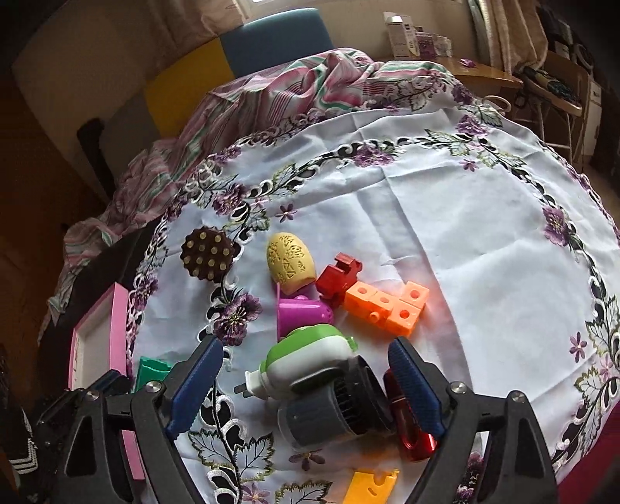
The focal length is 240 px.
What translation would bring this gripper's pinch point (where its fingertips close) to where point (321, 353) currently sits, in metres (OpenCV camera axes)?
(0.009, 0.013, 0.008)

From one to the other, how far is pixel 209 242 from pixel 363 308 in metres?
0.177

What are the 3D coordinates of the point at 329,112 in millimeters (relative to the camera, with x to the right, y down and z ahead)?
(46, -296, 372)

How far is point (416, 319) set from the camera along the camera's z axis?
15.8 cm

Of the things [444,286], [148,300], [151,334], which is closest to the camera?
[444,286]

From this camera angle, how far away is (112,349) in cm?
22.1

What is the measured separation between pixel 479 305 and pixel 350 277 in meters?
0.117

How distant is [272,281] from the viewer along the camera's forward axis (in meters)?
0.245

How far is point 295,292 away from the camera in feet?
0.712

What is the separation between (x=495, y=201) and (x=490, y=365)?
7.46 inches

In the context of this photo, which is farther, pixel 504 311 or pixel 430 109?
pixel 430 109

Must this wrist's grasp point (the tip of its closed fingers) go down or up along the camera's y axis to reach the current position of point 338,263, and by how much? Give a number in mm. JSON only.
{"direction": "up", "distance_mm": 43}

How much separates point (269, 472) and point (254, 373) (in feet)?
0.284

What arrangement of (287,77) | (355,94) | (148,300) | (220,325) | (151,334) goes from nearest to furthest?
1. (220,325)
2. (151,334)
3. (148,300)
4. (355,94)
5. (287,77)

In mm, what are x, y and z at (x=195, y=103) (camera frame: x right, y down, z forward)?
(-408, -622, 655)

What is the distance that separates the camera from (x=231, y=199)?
35.4cm

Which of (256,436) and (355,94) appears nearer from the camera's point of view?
(256,436)

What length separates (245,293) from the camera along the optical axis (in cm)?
24.7

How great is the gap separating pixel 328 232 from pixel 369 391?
0.179 meters

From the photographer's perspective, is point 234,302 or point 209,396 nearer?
point 209,396

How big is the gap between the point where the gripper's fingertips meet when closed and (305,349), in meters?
0.017

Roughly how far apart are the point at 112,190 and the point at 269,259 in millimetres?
1249

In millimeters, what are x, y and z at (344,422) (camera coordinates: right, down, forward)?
(22, 84, 112)

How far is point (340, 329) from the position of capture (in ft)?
0.635

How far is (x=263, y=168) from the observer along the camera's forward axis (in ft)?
1.214

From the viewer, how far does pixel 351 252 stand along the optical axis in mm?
233

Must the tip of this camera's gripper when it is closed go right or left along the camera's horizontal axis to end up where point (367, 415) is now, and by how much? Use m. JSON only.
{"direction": "right", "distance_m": 0.033}
